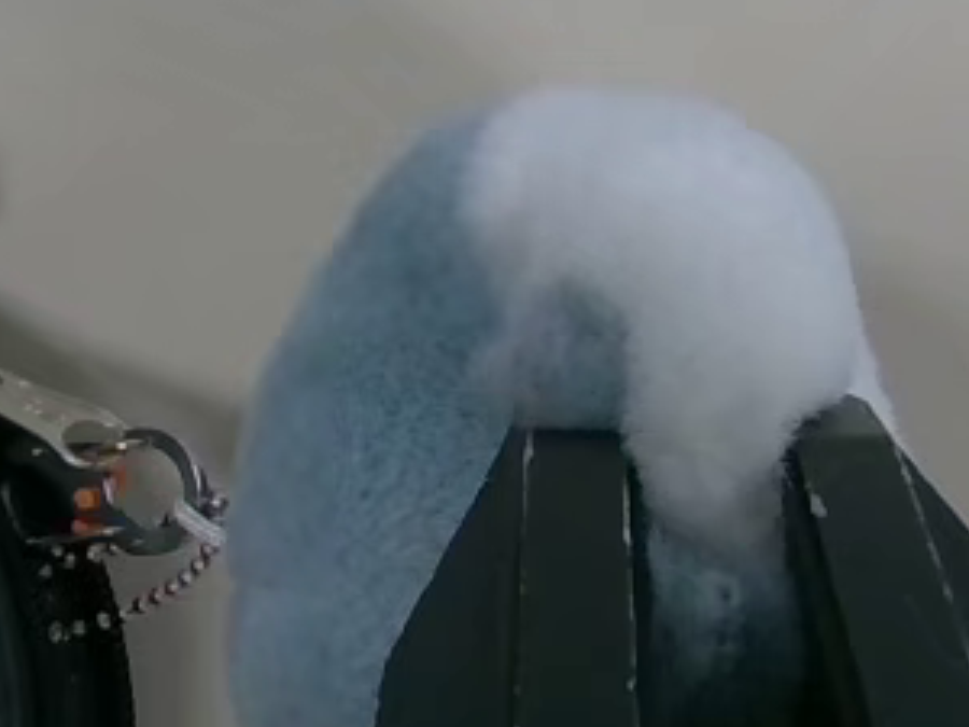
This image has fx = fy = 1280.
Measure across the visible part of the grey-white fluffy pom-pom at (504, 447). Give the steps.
Actual span ≈ 5.7 cm
Opposite edges: (233, 641), (833, 214)
Apparent span = sqrt((833 - 233)^2 + (641 - 214)^2) = 736 px
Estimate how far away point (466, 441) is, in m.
0.09
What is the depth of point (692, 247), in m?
0.09
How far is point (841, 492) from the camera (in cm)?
7.5
